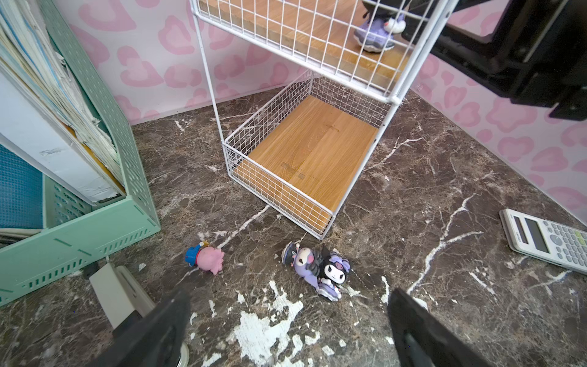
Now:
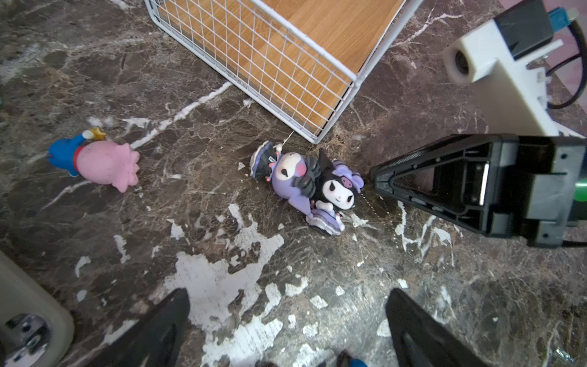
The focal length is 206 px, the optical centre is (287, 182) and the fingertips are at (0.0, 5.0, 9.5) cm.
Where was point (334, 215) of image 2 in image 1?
[333, 287]
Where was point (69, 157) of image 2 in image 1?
[194, 257]
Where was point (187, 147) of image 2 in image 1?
[246, 246]
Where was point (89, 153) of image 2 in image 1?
[203, 254]
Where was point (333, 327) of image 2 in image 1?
out of view
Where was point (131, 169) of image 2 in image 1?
[220, 261]
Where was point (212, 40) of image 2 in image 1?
[258, 185]
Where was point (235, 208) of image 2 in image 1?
[273, 283]
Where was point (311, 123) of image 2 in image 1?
[316, 229]
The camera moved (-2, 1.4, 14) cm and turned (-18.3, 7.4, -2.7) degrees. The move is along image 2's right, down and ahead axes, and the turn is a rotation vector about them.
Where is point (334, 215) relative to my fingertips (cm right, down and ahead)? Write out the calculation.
In image 1: (333, 287)
Lens distortion: small
Without the rotation = (333, 287) rotated by (18.3, -7.4, 2.7) degrees = (299, 214)
Parallax in x = 299 - 334 = -35 px
Pixels from centre = 299 - 287 = 12 px
Depth = (focal length × move right - pixels from centre × move ahead) / parallax = (206 × (-2) - 12 × 14) / (-35) = (-412 - 168) / (-35) = -580 / (-35) = 16.6 cm
Right of the camera ≈ 3.8 cm
Down from the camera ≈ 2.5 cm
From the fingertips = (right, down, depth) - fingertips = (3.8, 2.5, 16.6) - (0.0, 5.0, 9.5) = (3.8, -2.5, 7.1) cm
Is that point where the fingertips would close? no
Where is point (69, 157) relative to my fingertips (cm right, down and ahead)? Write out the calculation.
In image 1: (194, 257)
Lens distortion: small
Without the rotation = (194, 257) rotated by (18.3, -7.4, 2.7) degrees = (165, 186)
Parallax in x = 165 - 69 = 96 px
Pixels from centre = 165 - 287 = -122 px
Depth = (focal length × move right - pixels from centre × move ahead) / parallax = (206 × (-2) - (-122) × 14) / 96 = (-412 - (-1708)) / 96 = 1296 / 96 = 13.5 cm
Right of the camera = (x - centre x) × depth / focal length = (69 - 287) × 13.5 / 206 = -14.3 cm
Down from the camera = (y - centre y) × depth / focal length = (157 - 182) × 13.5 / 206 = -1.6 cm
From the fingertips = (right, down, depth) - fingertips = (-14.3, -1.6, 13.5) - (0.0, 5.0, 9.5) = (-14.3, -6.6, 4.0) cm
Is that point where the fingertips would close? no
